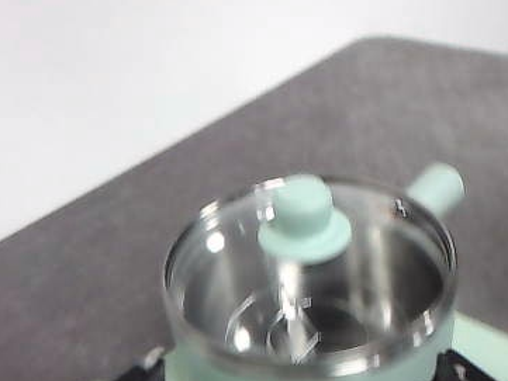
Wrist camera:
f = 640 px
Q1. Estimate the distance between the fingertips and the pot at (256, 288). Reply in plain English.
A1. The pot at (256, 288) is 283 mm away.

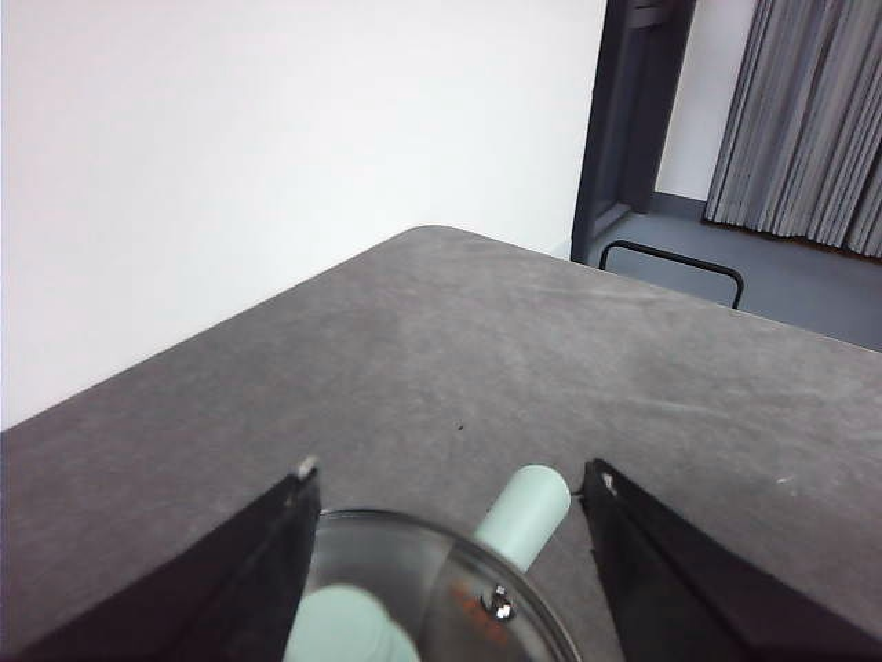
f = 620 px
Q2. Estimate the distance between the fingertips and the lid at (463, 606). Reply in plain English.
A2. The lid at (463, 606) is 141 mm away.

